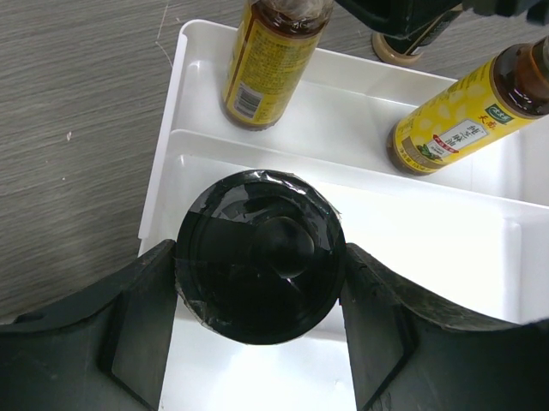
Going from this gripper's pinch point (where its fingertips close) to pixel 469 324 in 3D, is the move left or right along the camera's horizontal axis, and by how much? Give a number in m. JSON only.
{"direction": "right", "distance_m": 0.042}

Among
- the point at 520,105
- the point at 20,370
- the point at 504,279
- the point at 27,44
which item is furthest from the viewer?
the point at 504,279

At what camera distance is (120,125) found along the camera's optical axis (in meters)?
0.240

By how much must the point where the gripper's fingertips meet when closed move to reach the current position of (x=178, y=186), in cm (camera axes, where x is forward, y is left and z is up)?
(8.8, 5.5, 3.1)

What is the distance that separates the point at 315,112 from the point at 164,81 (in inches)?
4.22

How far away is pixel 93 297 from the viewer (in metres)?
0.089

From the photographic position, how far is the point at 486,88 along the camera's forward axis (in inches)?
7.09

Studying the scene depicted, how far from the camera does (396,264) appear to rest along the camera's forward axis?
257mm

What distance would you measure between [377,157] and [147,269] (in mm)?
202

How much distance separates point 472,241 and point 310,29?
19.6 centimetres

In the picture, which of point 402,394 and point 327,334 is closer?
point 402,394

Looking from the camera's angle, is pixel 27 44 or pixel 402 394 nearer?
pixel 402 394

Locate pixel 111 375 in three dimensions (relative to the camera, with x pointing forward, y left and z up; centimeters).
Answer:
(8.1, 3.6, -3.8)

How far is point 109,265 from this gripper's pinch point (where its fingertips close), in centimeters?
12.2

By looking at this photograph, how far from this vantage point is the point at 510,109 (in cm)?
17.5

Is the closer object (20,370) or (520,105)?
(20,370)

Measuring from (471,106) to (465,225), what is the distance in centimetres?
10.8

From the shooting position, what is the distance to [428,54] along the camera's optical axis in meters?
0.298

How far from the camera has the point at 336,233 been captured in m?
0.130

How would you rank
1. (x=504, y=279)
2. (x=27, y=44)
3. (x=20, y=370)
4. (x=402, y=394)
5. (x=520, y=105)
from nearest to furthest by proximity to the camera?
1. (x=20, y=370)
2. (x=402, y=394)
3. (x=520, y=105)
4. (x=27, y=44)
5. (x=504, y=279)

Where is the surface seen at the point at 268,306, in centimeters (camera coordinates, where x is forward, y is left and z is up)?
(12.4, 0.2, -3.4)

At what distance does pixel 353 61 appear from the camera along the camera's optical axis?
0.240m

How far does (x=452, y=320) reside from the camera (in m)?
0.072

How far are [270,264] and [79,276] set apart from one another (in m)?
0.152

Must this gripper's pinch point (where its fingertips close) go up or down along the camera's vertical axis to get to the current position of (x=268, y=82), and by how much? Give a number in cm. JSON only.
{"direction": "up", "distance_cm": 8.3}

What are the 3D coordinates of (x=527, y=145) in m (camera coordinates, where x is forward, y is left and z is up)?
(0.288, -0.194, 0.046)

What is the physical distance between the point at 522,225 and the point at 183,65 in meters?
0.261
